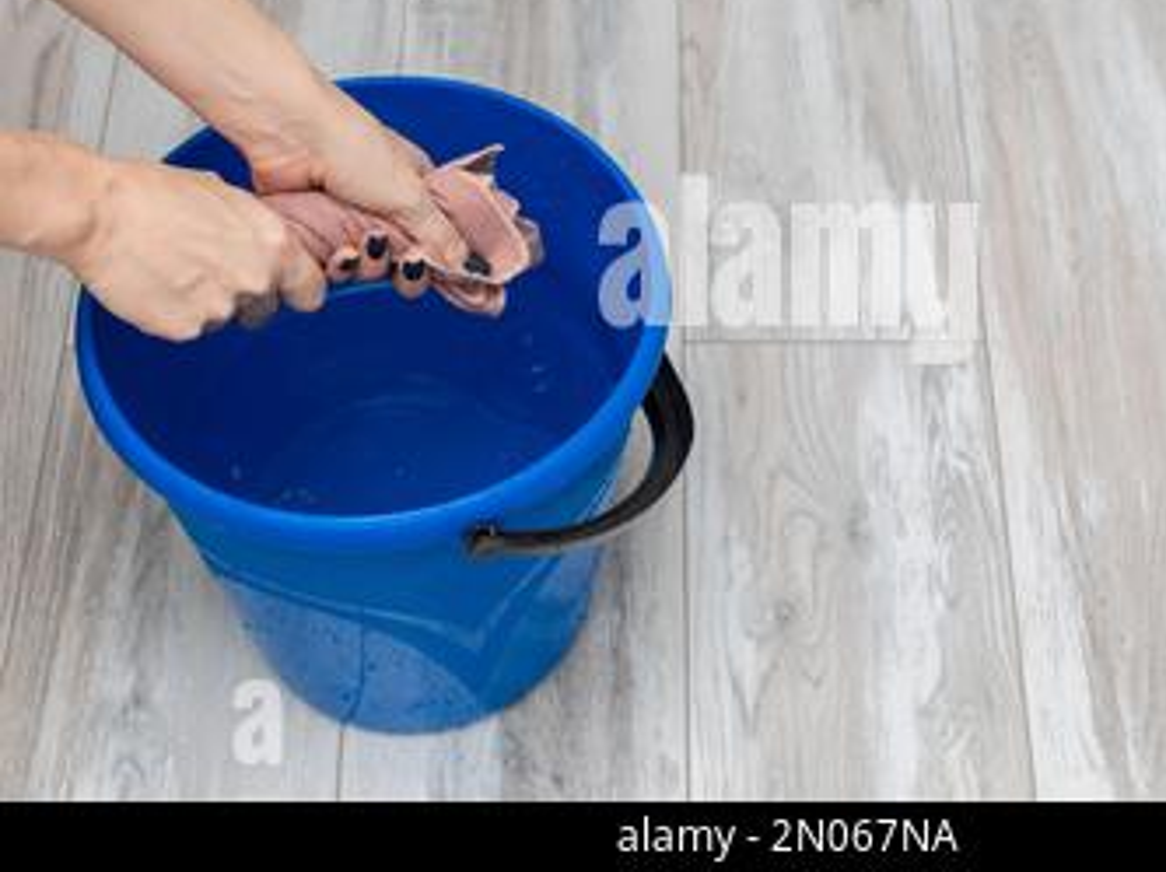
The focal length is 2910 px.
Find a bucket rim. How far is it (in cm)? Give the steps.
Pixel: (428, 516)
Edges: (148, 481), (667, 313)
Apparent span = sqrt((667 - 148)^2 + (481 - 313)^2) = 546 px
Real span: about 24.3 cm
Depth = focal length * real span / apparent span = 2910 * 24.3 / 546 = 129.5 cm
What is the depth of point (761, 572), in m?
1.583
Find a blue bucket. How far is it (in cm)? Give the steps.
Pixel: (414, 436)
Edges: (260, 646), (611, 162)
Apparent span = sqrt((611 - 260)^2 + (646 - 162)^2) = 598 px
Real span: about 30.3 cm
Depth = focal length * real span / apparent span = 2910 * 30.3 / 598 = 147.4 cm
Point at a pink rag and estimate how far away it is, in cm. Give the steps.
Pixel: (456, 204)
Edges: (264, 201), (540, 239)
Apparent span = sqrt((540 - 264)^2 + (239 - 201)^2) = 279 px
Real span: about 13.6 cm
Depth = focal length * real span / apparent span = 2910 * 13.6 / 279 = 141.8 cm
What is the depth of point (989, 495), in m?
1.617
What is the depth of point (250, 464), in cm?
154.7
